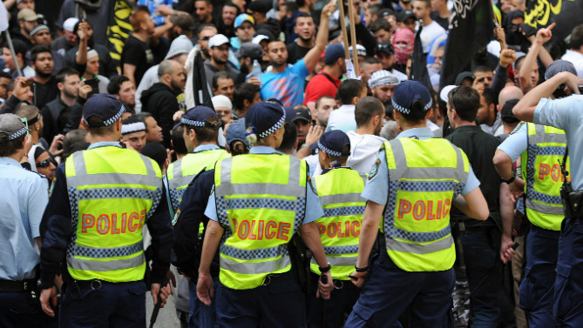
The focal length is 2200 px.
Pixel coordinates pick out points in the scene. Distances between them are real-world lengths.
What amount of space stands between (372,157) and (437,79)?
8969 mm

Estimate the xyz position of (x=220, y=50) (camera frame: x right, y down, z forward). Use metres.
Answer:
(-0.77, -1.24, 24.05)

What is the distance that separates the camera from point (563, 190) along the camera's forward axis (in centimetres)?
1254

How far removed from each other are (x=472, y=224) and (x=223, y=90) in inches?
243

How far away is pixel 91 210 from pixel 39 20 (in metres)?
18.3

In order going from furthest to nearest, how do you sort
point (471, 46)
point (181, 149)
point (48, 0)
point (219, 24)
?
point (48, 0) > point (219, 24) > point (471, 46) > point (181, 149)

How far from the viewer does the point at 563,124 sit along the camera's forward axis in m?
12.4

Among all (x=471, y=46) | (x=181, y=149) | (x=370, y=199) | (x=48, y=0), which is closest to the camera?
(x=370, y=199)

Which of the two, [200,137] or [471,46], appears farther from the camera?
[471,46]

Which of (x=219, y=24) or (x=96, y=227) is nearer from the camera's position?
(x=96, y=227)

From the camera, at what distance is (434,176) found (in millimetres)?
12856

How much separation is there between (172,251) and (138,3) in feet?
65.9

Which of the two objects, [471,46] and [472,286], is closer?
[472,286]

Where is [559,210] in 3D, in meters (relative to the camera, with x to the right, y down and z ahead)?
(1.80, 0.32, 14.83)

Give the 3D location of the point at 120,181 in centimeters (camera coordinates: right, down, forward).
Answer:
(-99, 10, 1280)

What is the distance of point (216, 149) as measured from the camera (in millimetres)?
14665

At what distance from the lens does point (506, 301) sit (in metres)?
17.9

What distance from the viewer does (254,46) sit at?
25483 millimetres

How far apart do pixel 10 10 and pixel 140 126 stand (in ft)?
53.4

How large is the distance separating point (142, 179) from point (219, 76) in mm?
9243

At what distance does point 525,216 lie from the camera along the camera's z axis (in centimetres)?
1608

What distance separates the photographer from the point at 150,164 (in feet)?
43.0

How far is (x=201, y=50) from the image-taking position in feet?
84.0
